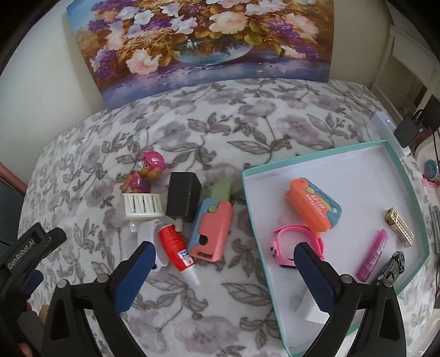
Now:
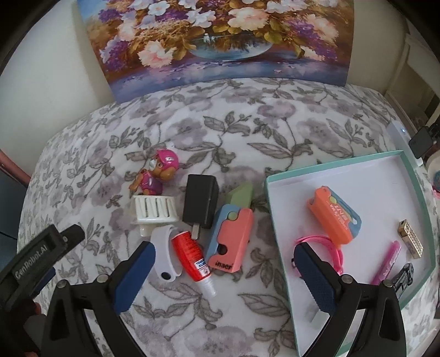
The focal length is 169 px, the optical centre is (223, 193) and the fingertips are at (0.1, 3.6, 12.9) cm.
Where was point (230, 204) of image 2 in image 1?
[210, 198]
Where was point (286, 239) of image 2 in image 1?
[264, 229]
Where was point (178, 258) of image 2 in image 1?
[164, 249]
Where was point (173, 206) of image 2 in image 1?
[159, 202]
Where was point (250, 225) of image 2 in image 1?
[229, 216]
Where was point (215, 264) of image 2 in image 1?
[197, 253]
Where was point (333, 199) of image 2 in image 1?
[310, 189]
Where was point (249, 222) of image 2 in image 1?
[228, 214]
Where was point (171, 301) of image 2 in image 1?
[160, 292]
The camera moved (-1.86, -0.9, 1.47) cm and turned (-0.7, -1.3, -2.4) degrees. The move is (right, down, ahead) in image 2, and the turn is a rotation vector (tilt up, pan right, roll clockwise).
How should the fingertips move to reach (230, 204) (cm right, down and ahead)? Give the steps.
Match in image 1: (210, 198)
Lens distortion: small
Without the rotation = (210, 198) rotated by (0.7, 1.3, 2.4) degrees = (214, 195)
Parallax in x = 214 − 230 = -16 px
Pixels from centre = 214 − 223 = -9 px
Depth = (focal length × move right − pixels from centre × move ahead) ÷ parallax = (169 × (-1.86) − (-9) × 1.47) ÷ (-16) = (-314.34 − (-13.23)) ÷ (-16) = -301.11 ÷ (-16) = 18.8 cm
Right of the camera = (x − centre x) × depth ÷ focal length = (230 − 223) × 18.8 ÷ 169 = 0.8 cm
Down from the camera = (y − centre y) × depth ÷ focal length = (204 − 193) × 18.8 ÷ 169 = 1.2 cm
From the fingertips = (right, down, depth) − fingertips = (0.8, 1.2, 18.8) − (0.1, 3.6, 12.9) = (0.7, -2.4, 5.9) cm
Between the fingers? no
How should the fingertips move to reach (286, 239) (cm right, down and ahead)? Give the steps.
Match in image 1: (264, 229)
Lens distortion: too large to triangulate
Estimated depth ≈ 17.6 cm
Right of the camera ≈ 7.1 cm
Down from the camera ≈ 5.2 cm
From the fingertips = (right, down, depth) − fingertips = (7.1, 5.2, 17.6) − (0.1, 3.6, 12.9) = (7.0, 1.6, 4.7) cm
Between the fingers? no
